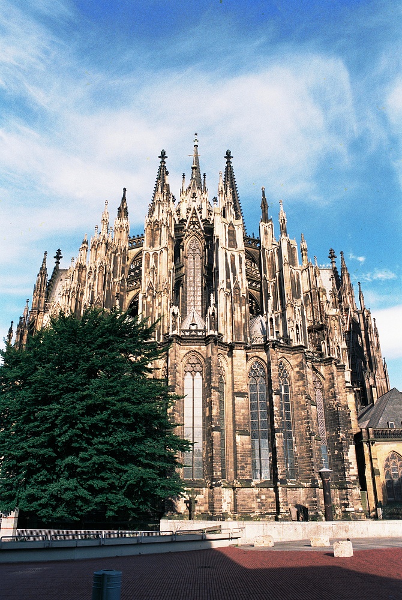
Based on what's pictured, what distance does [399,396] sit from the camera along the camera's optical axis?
4584 centimetres

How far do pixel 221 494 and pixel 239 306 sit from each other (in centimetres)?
1317

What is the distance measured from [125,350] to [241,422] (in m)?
10.1

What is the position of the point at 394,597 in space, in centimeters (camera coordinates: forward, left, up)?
(924, -370, -569)

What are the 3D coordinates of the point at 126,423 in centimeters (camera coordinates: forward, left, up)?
(2414, 370, -618)

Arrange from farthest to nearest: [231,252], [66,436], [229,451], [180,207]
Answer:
[180,207] → [231,252] → [229,451] → [66,436]

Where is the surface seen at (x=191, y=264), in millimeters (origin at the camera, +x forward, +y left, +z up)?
(42875, 824, 3110)

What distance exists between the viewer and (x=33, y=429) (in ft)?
76.6

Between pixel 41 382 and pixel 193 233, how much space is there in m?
23.4

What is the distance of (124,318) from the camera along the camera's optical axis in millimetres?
28078

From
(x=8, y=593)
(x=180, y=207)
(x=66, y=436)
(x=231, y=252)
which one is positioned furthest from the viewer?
(x=180, y=207)

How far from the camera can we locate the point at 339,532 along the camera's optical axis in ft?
78.0

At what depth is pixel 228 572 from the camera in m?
12.5

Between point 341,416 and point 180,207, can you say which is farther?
point 180,207

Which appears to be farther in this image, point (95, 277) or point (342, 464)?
point (95, 277)

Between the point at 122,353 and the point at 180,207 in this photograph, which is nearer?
the point at 122,353

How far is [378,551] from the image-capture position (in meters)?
16.6

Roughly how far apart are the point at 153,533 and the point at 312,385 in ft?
65.8

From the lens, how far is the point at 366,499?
125 ft

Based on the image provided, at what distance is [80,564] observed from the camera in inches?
576

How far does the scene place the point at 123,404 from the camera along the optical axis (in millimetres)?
23641

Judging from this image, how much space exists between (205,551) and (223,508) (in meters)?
11.6

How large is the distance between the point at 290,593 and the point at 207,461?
2144cm
